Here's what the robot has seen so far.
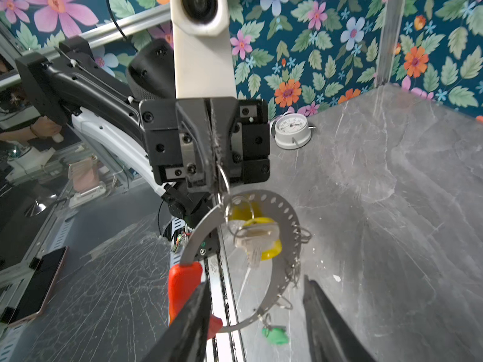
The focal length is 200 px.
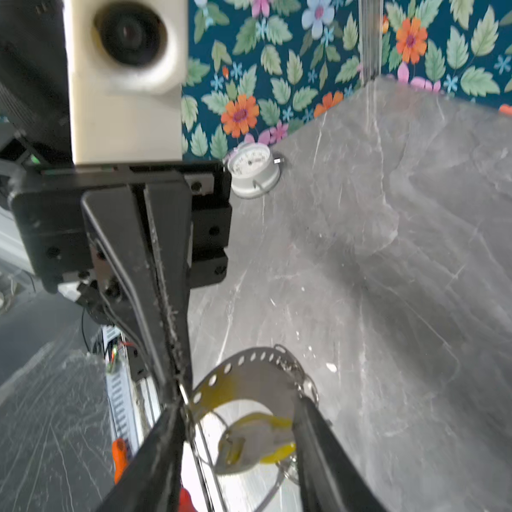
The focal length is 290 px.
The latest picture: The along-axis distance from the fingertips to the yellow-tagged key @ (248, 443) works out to 14 mm.
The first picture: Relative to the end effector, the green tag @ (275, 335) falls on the right.
